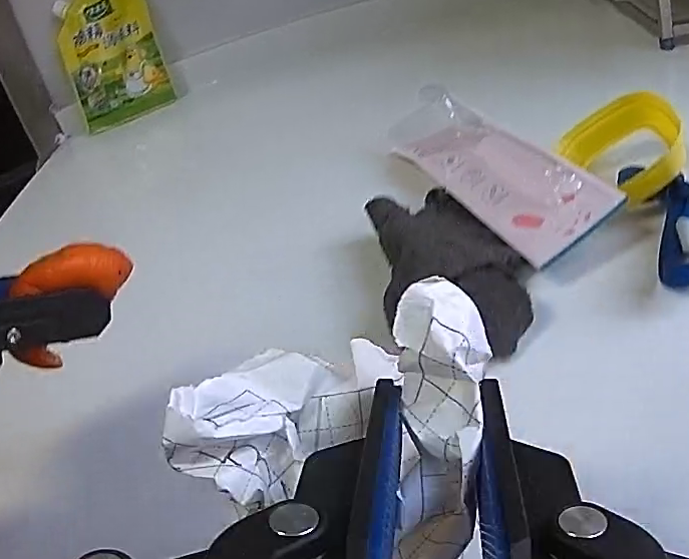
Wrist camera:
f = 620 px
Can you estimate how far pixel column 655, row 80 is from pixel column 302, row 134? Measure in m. approx 0.277 m
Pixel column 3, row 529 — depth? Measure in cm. The camera is 25.5 cm from pixel column 3, row 529.
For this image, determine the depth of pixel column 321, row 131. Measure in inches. I'd say 18.9 in.
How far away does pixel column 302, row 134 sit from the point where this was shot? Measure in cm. Close to 48.6 cm.
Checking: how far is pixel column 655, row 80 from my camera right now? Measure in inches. Depth: 15.4 in.
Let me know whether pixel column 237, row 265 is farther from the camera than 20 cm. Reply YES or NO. YES
